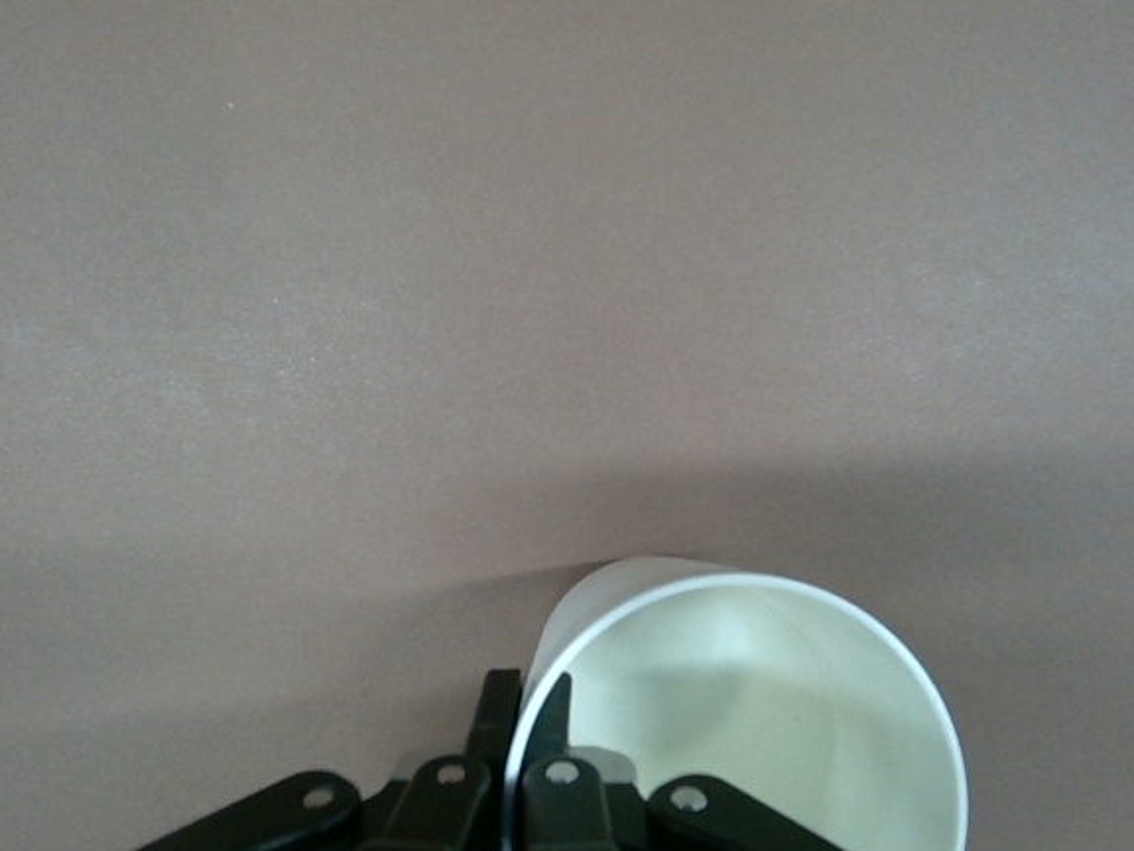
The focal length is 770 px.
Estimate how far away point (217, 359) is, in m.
0.20
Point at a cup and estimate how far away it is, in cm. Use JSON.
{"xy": [756, 682], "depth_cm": 19.8}
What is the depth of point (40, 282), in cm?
19.5
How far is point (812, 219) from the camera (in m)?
0.20
